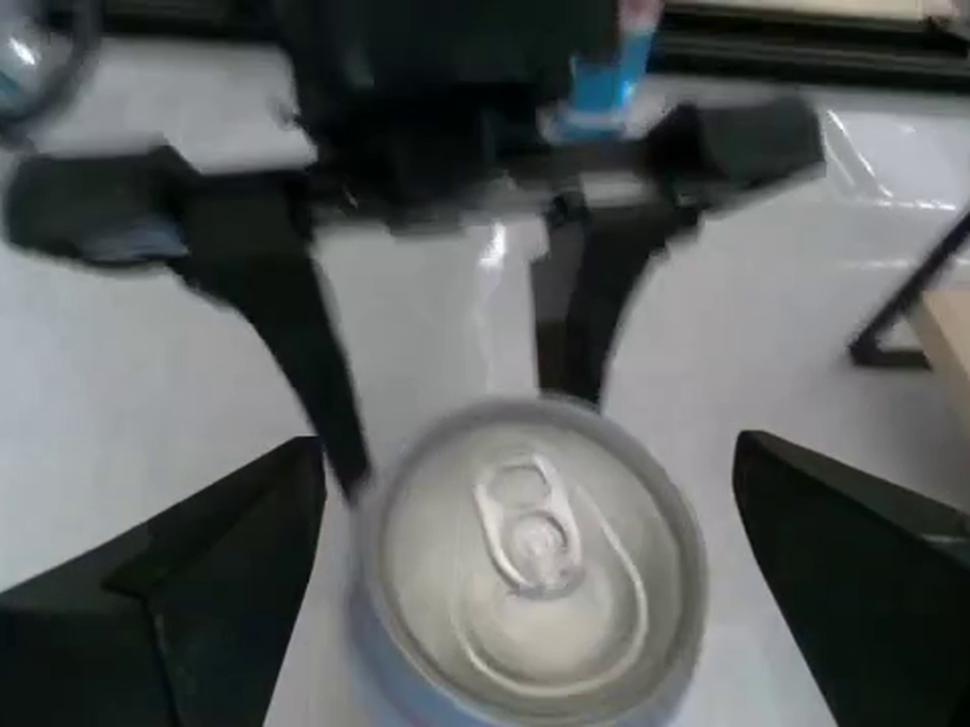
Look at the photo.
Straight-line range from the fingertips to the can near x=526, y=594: 2.7 cm.
